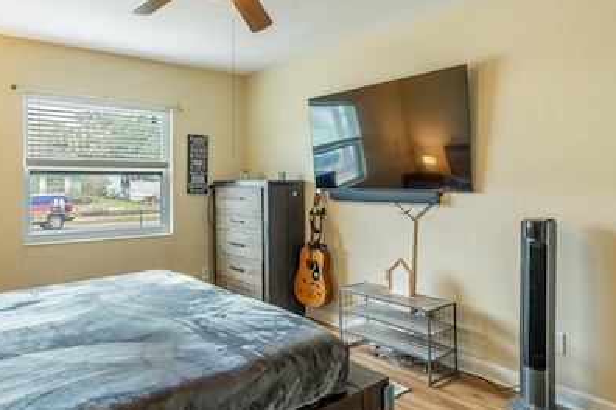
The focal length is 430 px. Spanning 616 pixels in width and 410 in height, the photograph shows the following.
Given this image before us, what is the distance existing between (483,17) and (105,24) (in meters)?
2.66

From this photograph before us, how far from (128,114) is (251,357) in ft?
10.1

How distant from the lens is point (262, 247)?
3.89 meters

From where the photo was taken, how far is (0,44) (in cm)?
316

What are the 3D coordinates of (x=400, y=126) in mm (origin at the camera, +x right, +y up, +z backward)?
(663, 586, -3225)

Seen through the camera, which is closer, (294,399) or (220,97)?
(294,399)

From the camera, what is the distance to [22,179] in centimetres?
335

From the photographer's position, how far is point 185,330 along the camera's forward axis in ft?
6.69

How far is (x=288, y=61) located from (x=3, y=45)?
2.50 m

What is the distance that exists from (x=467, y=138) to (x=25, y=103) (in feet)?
11.3

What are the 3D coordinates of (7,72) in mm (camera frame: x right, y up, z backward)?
(-2449, 1081, -3208)

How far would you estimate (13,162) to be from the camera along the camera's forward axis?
3.29m

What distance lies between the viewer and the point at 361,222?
12.3 feet

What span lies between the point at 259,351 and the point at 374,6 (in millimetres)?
2399

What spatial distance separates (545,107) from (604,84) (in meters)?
0.30

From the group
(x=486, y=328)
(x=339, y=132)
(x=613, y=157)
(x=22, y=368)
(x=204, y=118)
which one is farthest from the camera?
(x=204, y=118)

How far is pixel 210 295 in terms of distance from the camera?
2.61 m

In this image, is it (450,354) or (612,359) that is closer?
(612,359)

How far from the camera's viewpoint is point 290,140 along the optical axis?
4.31 meters

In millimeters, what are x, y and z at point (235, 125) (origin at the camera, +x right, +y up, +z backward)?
(-834, 913, -4766)

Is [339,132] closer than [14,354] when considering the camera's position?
No

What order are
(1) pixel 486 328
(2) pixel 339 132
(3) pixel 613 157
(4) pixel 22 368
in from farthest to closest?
(2) pixel 339 132
(1) pixel 486 328
(3) pixel 613 157
(4) pixel 22 368

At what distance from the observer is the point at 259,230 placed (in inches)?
154
